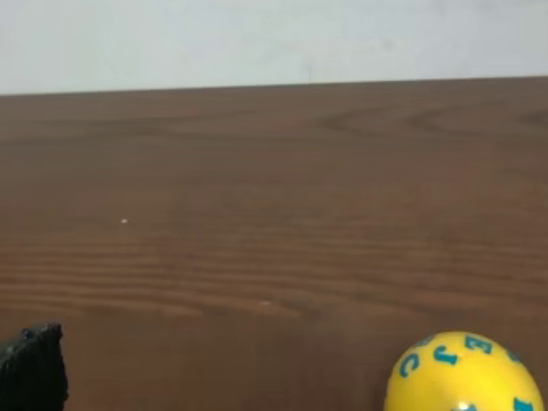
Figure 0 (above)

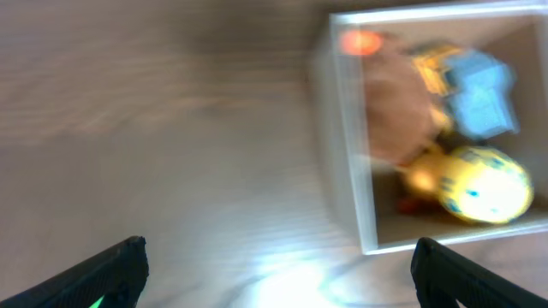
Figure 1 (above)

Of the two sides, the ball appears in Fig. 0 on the right.
